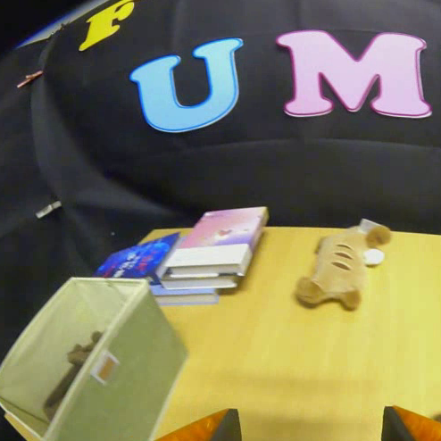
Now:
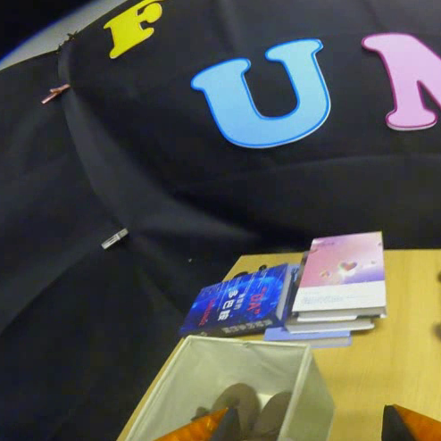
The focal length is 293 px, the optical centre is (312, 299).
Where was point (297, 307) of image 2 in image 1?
[170, 263]
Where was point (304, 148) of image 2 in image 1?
[213, 133]
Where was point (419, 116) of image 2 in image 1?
[315, 104]
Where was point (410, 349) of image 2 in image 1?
[267, 310]
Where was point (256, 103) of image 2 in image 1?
[177, 93]
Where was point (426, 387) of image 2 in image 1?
[271, 344]
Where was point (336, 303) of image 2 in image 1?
[201, 260]
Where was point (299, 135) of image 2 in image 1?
[208, 121]
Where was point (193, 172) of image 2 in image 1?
[121, 152]
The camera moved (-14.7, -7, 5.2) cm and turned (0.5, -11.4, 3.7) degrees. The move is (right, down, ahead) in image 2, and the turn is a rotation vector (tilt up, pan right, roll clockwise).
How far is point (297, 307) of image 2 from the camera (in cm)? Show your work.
Match in image 1: (170, 263)
Lens distortion: too large to triangulate
Depth by eye ≈ 50.2 cm
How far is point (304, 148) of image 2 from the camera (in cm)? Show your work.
Match in image 1: (213, 133)
Lens distortion: too large to triangulate
Depth by eye ≈ 61.0 cm
